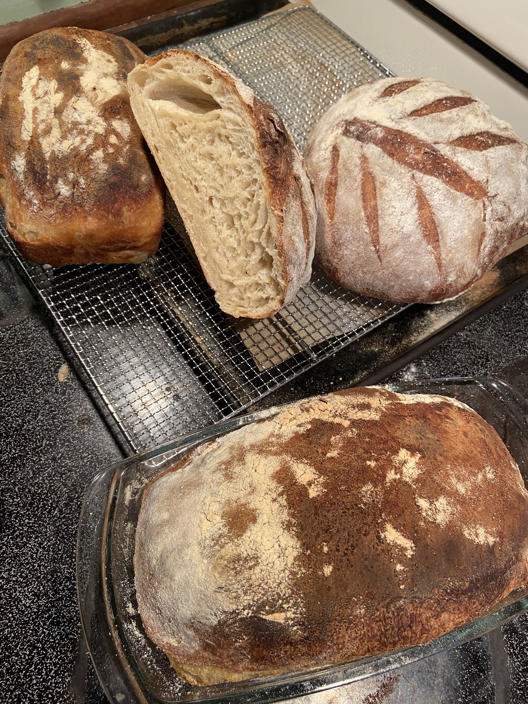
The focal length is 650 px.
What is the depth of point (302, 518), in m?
0.307
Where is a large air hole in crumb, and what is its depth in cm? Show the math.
Location: (184, 96)
Opposite edges: (152, 86), (221, 108)
Size in pixels = √((221 − 152)² + (108 − 86)²) = 72 px
True size ≈ 5.1 cm
Distance from the camera = focal length × true size ÷ size in pixels = 650 × 5.1 ÷ 72 = 46.0 cm
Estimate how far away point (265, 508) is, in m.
0.311
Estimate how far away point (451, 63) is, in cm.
61.8
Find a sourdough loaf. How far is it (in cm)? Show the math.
Location: (229, 180)
Opposite edges: (168, 51), (286, 302)
Size in pixels = √((286 − 168)² + (302 − 51)²) = 277 px
True size ≈ 18.8 cm
Distance from the camera = focal length × true size ÷ size in pixels = 650 × 18.8 ÷ 277 = 44.1 cm
